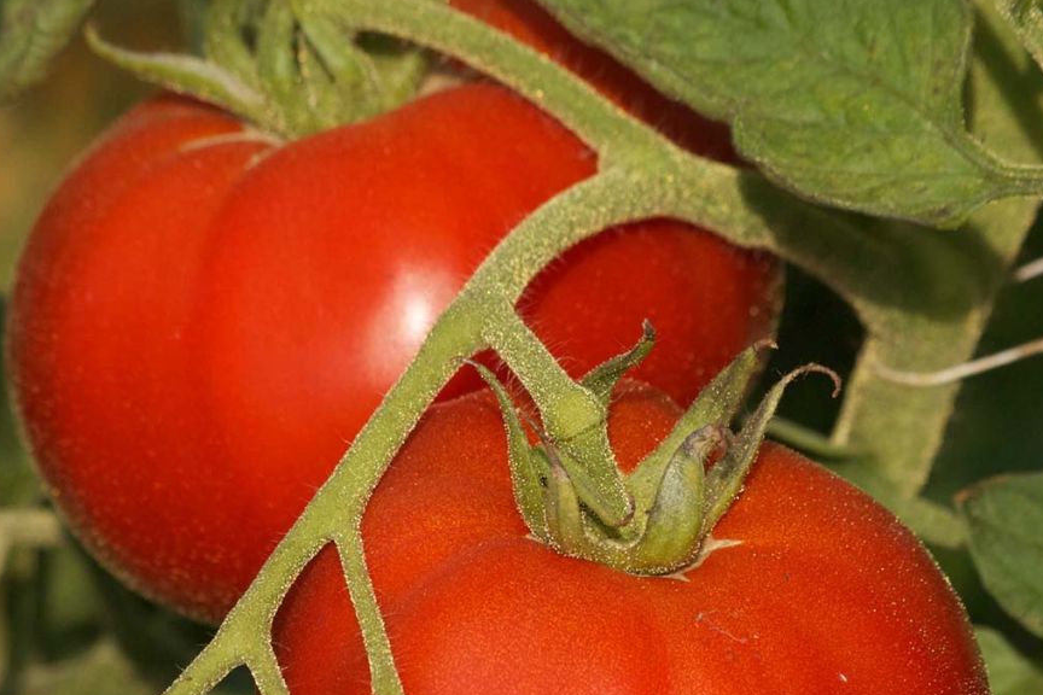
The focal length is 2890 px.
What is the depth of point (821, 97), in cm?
31.0
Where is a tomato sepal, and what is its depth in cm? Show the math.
Pixel: (654, 482)
Endpoints: (519, 512), (838, 392)
Apparent size = √((838 - 519)² + (512 - 392)²) = 341 px
Real size ≈ 3.3 cm
Depth = focal length × real size / apparent size = 2890 × 3.3 / 341 = 28.0 cm
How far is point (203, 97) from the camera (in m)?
0.344
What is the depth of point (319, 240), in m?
0.320
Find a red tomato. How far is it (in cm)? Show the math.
Pixel: (307, 311)
Endpoints: (16, 397), (763, 256)
Apparent size = √((763 - 16)² + (397 - 256)²) = 760 px
Real size ≈ 8.6 cm
Depth = focal length × real size / apparent size = 2890 × 8.6 / 760 = 32.7 cm
